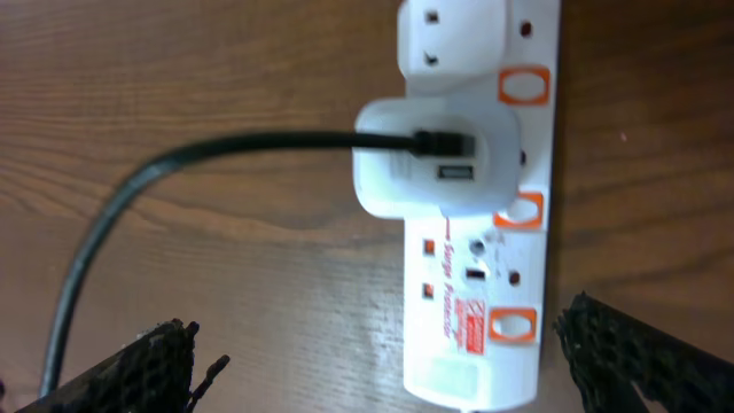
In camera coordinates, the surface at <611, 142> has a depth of 7 inches.
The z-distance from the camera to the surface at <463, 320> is 7 inches.
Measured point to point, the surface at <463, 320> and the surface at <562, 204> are 3 inches apart.
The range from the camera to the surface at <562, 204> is 7 inches.
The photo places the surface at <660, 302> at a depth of 7 inches.
